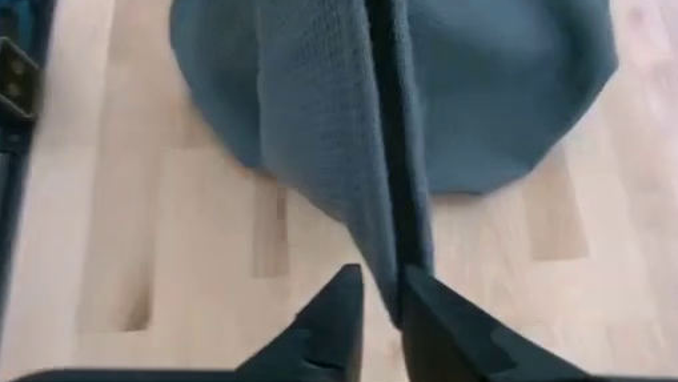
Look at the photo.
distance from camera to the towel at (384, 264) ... 10.7 centimeters
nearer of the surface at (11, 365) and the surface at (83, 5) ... the surface at (11, 365)
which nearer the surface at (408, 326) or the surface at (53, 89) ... the surface at (408, 326)
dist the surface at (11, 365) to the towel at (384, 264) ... 27.5 centimeters
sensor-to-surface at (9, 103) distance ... 28.6 centimeters
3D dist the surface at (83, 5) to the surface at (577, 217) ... 43.7 centimeters
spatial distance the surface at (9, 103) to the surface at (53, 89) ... 4.5 centimeters
